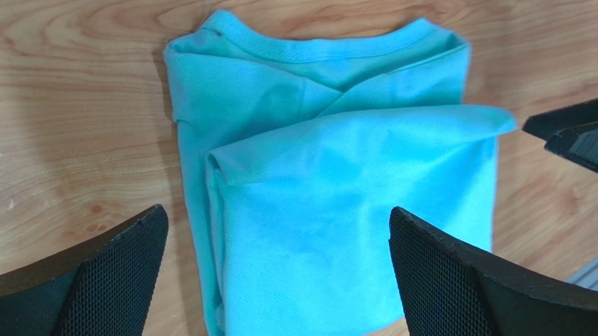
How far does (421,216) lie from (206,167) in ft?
0.559

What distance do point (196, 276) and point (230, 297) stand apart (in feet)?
0.100

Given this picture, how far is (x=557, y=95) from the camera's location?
44.3cm

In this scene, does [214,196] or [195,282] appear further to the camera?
[195,282]

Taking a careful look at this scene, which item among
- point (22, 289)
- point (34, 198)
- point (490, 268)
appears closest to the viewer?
point (22, 289)

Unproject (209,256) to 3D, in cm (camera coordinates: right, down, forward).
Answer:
(-5.6, 5.5, 23.8)

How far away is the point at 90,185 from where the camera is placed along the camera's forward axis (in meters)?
0.202

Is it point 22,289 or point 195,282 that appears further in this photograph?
point 195,282

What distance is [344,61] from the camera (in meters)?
0.272

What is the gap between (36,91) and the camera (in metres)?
0.182

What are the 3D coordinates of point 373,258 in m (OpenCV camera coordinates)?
(0.054, 0.066, 0.283)

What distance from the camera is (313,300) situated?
0.855ft

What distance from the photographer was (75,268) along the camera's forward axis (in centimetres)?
8.3

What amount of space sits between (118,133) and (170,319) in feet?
0.400

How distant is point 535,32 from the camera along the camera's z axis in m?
0.398

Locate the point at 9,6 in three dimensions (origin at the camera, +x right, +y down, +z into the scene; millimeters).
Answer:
(-135, -75, 171)

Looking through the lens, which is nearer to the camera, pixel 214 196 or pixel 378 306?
pixel 214 196

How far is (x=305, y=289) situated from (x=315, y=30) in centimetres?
17.4

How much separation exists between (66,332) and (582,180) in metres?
0.601

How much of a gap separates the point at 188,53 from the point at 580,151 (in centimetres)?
23.4

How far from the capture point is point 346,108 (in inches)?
10.37

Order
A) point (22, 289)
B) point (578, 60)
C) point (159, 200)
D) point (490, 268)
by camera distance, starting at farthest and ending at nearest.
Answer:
point (578, 60) → point (159, 200) → point (490, 268) → point (22, 289)

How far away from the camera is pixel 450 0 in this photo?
0.325 metres
